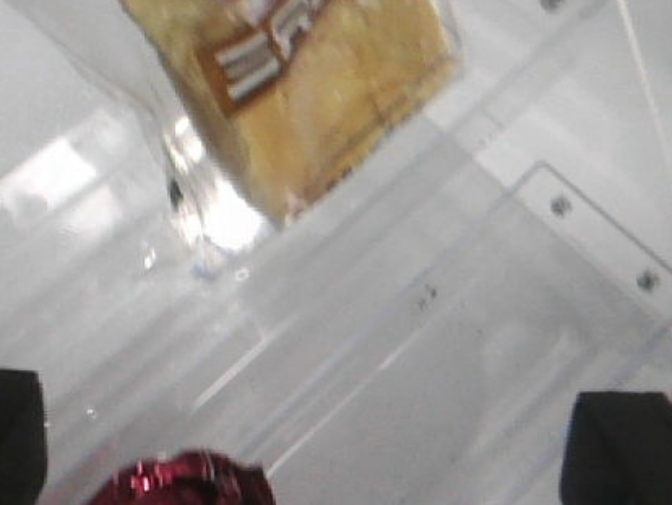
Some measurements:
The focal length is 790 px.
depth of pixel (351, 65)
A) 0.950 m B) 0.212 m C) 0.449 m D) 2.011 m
B
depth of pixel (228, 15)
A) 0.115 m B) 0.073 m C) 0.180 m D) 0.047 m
C
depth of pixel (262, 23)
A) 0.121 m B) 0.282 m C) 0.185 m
C
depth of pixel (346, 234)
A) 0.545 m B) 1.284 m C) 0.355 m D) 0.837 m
C
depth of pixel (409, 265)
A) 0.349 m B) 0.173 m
A
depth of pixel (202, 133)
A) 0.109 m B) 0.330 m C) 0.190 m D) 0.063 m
C
